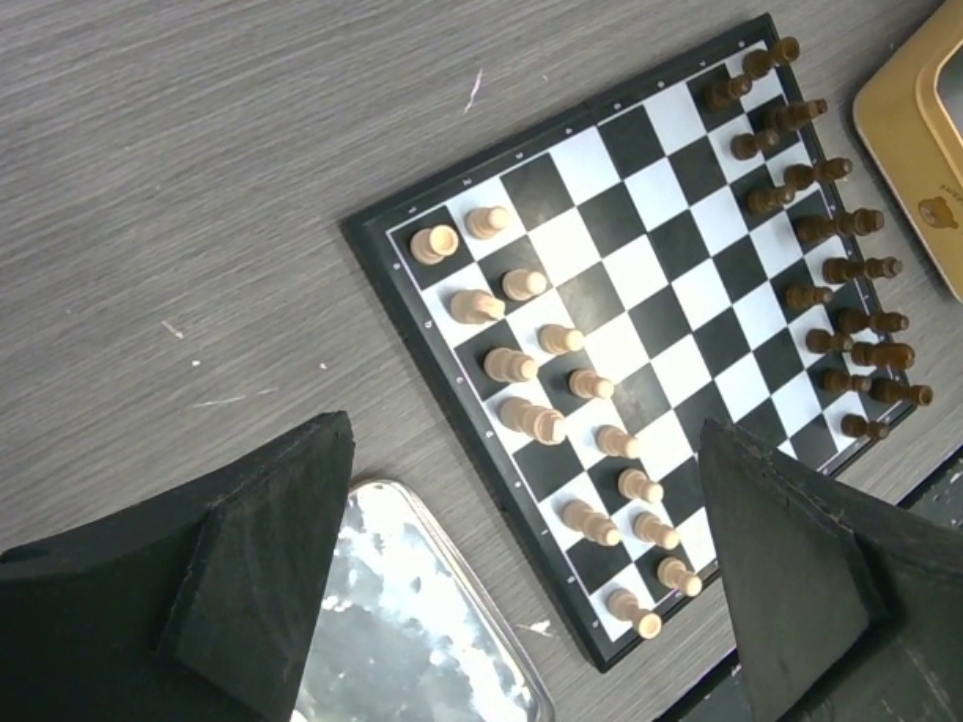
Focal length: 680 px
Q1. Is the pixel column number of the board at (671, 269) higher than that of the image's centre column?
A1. Yes

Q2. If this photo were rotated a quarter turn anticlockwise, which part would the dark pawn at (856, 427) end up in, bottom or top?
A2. Top

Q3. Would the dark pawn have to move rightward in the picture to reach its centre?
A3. No

